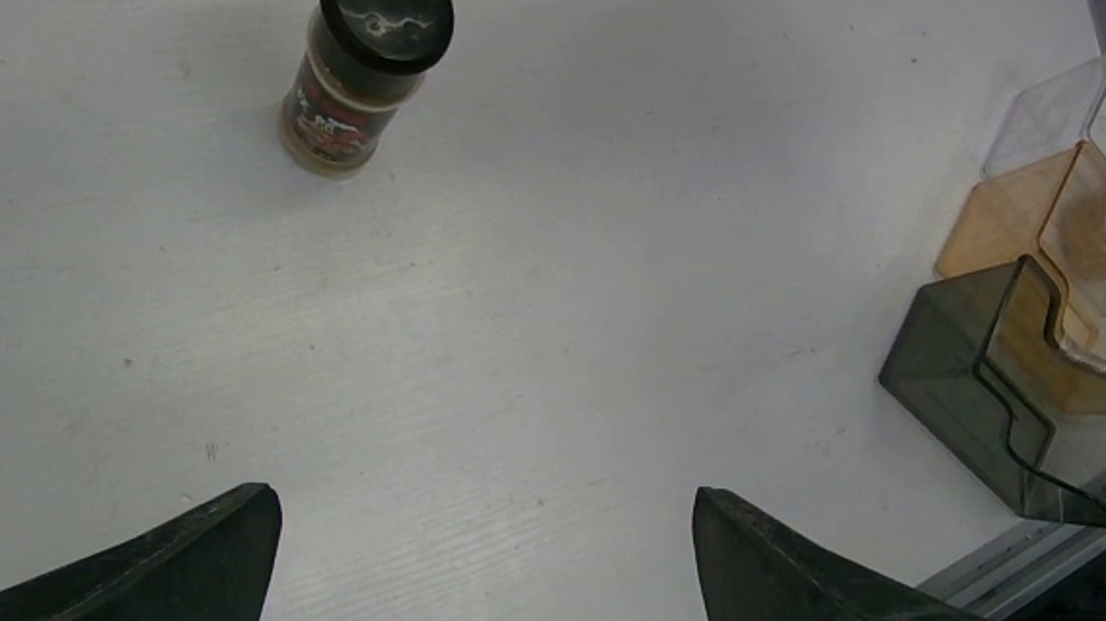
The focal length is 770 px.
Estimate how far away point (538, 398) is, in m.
0.355
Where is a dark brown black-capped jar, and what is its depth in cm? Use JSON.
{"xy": [382, 20], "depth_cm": 22.4}
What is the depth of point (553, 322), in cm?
36.0
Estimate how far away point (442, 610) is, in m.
0.333
